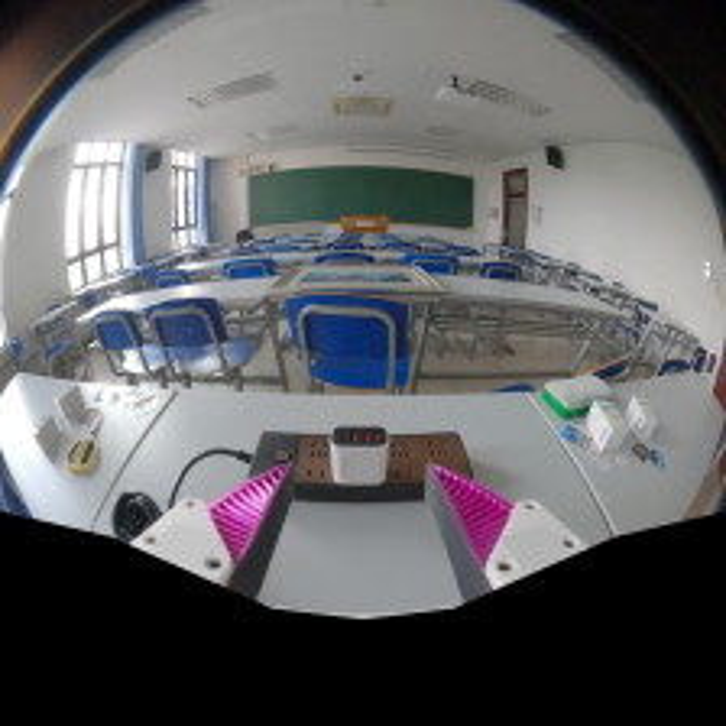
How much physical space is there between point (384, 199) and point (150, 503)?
7086 mm

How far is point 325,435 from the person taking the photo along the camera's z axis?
0.993ft

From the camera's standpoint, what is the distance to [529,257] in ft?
12.562

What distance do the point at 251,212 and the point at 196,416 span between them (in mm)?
7152

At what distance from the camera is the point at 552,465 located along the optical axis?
284mm

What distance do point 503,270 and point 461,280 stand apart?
80.6 centimetres

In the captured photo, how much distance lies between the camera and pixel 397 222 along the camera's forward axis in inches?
246.13

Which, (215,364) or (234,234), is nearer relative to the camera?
(215,364)

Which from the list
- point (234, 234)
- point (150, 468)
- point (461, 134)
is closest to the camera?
point (150, 468)

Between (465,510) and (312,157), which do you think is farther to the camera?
(312,157)

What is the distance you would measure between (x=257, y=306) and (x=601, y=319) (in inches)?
61.48

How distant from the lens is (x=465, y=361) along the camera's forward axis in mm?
2162

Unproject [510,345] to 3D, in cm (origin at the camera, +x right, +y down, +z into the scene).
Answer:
(142.8, -16.3, 249.6)

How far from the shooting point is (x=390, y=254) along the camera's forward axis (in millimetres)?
1912

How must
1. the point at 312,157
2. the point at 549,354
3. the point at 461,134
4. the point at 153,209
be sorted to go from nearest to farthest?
1. the point at 549,354
2. the point at 153,209
3. the point at 461,134
4. the point at 312,157

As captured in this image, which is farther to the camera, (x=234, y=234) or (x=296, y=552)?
(x=234, y=234)

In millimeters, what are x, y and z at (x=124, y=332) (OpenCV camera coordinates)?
(-1086, -135, 931)

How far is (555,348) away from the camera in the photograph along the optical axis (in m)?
2.485

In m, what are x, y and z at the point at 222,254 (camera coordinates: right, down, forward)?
(-1.588, -1.208, 2.741)

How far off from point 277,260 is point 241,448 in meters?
1.770

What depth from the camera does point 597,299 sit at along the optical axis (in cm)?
125.7

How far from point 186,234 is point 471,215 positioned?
698.4cm

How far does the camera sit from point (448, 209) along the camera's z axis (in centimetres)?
611.2
